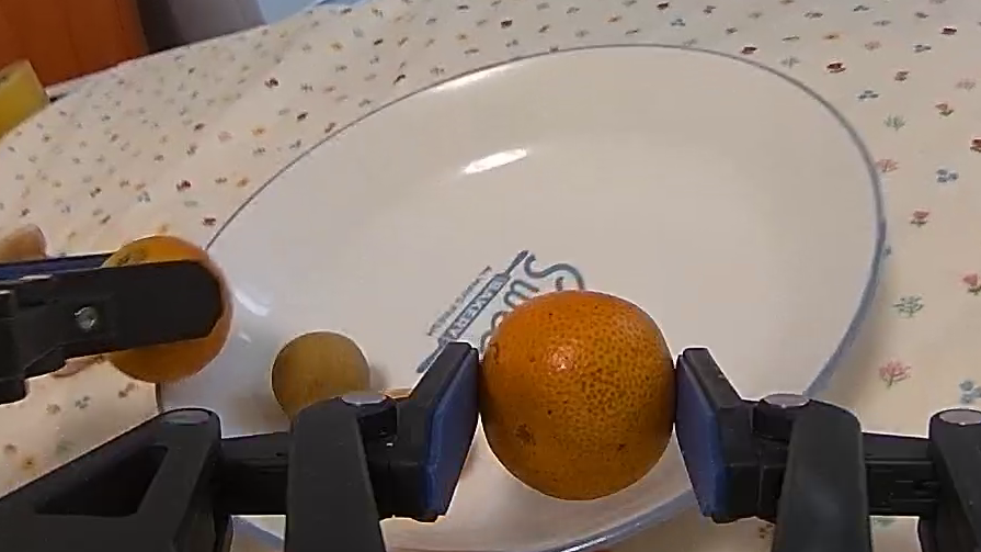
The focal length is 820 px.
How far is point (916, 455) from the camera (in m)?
0.09
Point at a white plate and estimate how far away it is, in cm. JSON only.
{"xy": [682, 182], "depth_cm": 25.9}
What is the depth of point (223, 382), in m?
0.21
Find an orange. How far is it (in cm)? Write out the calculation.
Pixel: (572, 371)
Edge pixels: (571, 500), (583, 291)
Size in the image = sqrt((583 - 571)^2 + (500 - 291)^2) = 209 px
Real size: about 3.6 cm
Distance = focal length * real size / size in the image = 820 * 3.6 / 209 = 14.1 cm
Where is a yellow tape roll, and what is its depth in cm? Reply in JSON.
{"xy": [0, 103], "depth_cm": 51.9}
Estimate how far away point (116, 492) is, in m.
0.07
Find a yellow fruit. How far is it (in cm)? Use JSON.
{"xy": [317, 365], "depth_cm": 18.9}
